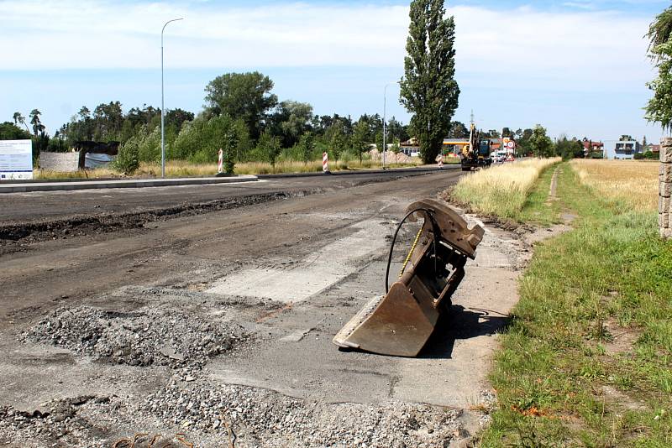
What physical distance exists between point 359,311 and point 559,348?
2077 millimetres

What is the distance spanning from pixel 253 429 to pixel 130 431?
0.76 meters

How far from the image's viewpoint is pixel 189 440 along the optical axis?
3891 millimetres

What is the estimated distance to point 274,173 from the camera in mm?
43656

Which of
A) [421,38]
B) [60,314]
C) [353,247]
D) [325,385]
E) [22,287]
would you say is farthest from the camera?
[421,38]

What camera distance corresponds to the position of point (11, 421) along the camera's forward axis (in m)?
4.04

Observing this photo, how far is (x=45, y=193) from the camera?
2141 centimetres

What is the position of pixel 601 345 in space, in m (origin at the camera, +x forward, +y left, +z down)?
(5.82, -2.43, 1.11)

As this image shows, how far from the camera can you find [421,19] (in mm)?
71375

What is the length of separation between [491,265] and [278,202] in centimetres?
1094

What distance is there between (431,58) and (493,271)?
214ft

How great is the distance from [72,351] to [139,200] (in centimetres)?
1457

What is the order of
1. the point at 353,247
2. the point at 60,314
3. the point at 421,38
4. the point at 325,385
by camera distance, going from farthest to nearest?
the point at 421,38 → the point at 353,247 → the point at 60,314 → the point at 325,385

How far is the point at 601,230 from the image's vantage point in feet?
45.3

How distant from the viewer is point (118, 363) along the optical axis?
5125 mm

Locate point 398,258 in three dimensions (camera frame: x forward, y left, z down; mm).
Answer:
(10609, -1046, 583)

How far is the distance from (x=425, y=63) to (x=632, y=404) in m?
70.5

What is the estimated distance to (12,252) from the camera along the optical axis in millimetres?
10094

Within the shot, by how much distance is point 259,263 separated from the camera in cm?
973

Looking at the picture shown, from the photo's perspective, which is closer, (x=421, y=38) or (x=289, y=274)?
(x=289, y=274)

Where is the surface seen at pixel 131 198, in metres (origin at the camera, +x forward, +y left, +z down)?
(20.25, 6.53, -0.82)

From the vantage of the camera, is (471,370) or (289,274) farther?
(289,274)

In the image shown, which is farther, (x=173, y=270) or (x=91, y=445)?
(x=173, y=270)
